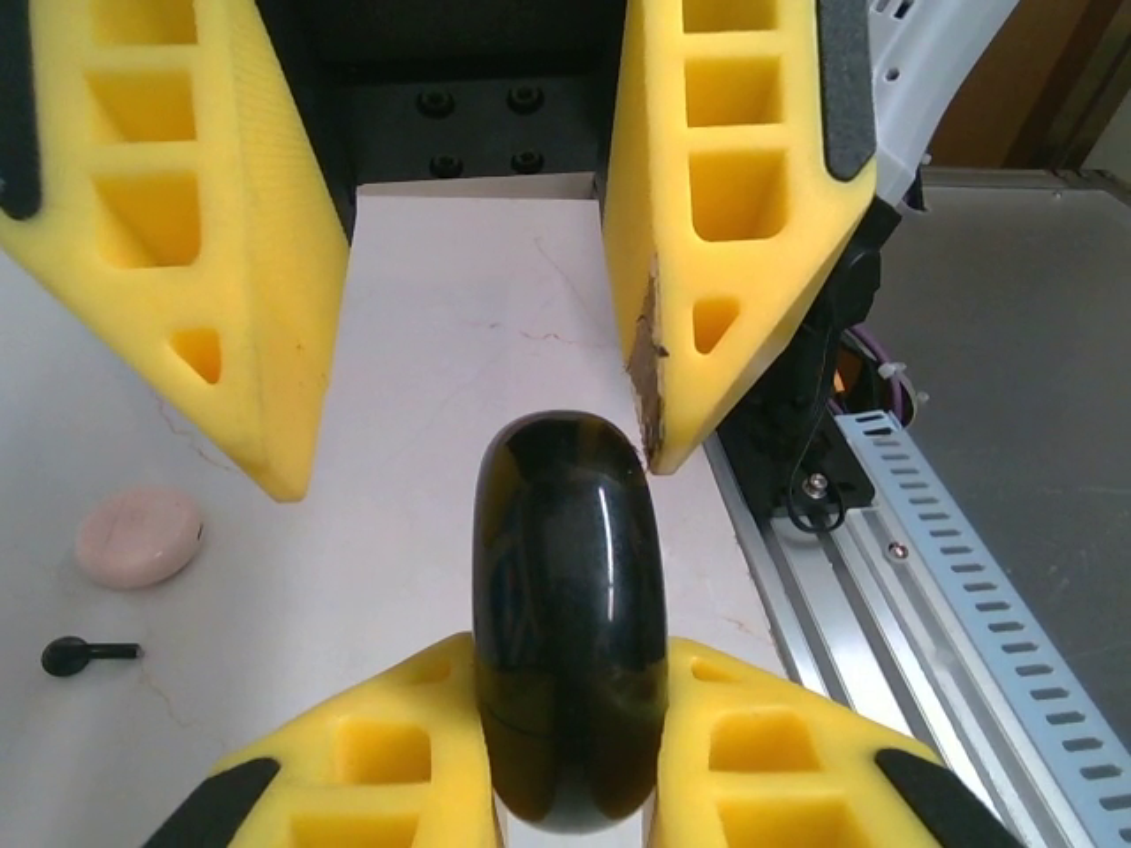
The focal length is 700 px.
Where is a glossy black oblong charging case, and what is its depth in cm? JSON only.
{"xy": [571, 617], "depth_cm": 6.3}
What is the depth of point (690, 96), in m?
0.08
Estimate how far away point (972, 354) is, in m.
0.50
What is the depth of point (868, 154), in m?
0.08
